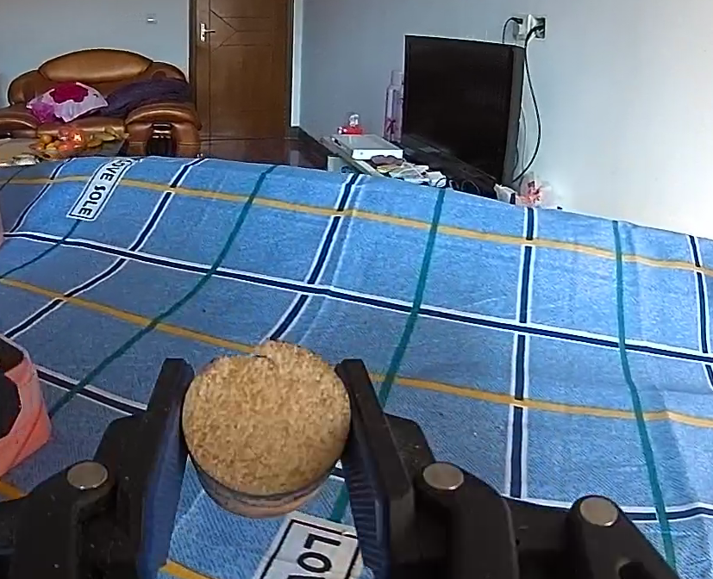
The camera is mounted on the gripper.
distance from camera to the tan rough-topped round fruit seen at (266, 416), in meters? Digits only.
0.100
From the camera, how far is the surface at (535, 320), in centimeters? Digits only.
36.8
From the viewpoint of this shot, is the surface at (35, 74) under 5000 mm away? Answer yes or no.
yes
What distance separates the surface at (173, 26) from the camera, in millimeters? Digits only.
3715
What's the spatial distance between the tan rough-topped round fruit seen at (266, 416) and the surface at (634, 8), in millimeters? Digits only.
1517
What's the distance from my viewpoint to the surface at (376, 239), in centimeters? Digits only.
41.4
